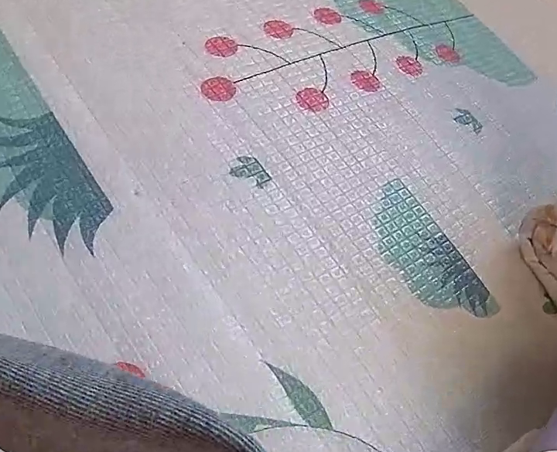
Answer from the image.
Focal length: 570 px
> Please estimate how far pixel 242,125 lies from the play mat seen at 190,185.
about 6.2cm
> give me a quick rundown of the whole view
A pale, textured mat fills most of the view, printed with green leaf shapes and a branch of red berries. A grey ribbed surface, possibly fabric, cuts across the bottom-left corner. Something tan or skin-toned is partly visible at the right edge.
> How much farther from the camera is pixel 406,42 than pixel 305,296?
about 15.3cm
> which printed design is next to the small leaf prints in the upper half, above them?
The branch with red berries is printed above the small leaf prints.
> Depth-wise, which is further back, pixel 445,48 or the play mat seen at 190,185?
pixel 445,48
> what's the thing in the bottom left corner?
something grey and ribbed, maybe fabric
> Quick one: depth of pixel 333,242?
about 34.7cm
